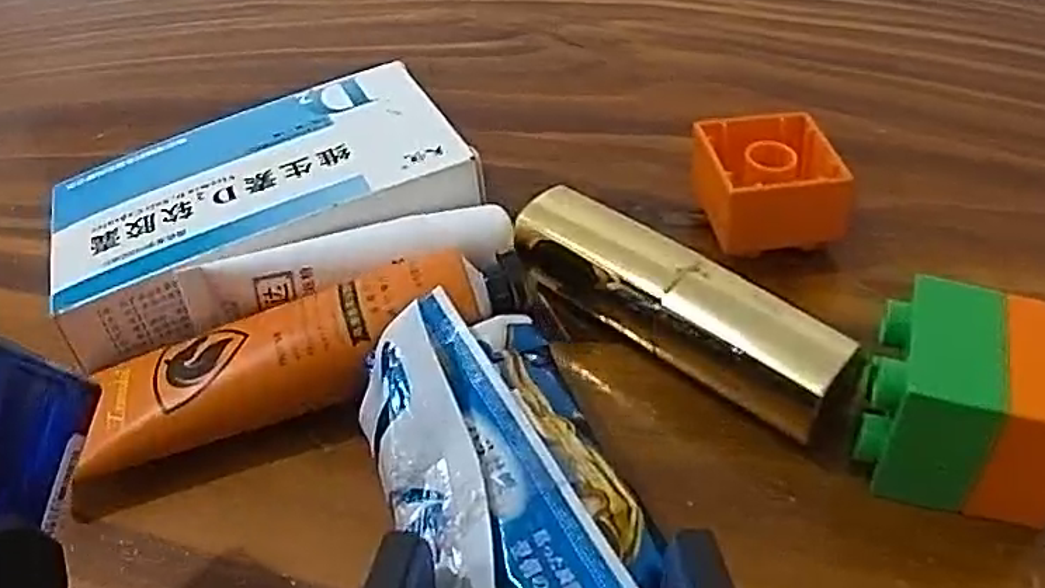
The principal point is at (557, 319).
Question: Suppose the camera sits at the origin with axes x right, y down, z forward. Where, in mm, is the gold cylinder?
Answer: (36, 0, 158)

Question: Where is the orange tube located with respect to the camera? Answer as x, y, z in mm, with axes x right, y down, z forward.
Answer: (-52, 5, 167)

